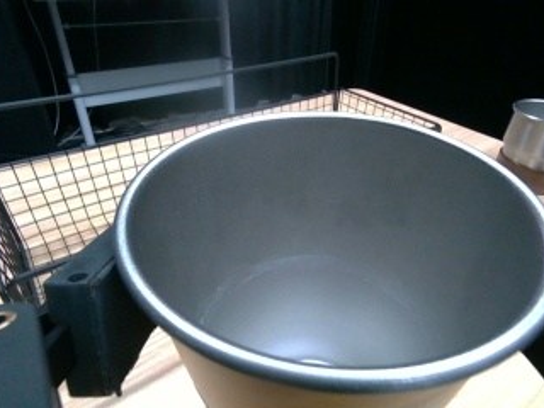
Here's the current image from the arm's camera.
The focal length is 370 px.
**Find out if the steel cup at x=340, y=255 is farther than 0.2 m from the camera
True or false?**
false

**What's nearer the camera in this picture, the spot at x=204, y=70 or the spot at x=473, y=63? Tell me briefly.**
The spot at x=473, y=63 is closer.

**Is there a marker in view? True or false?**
false

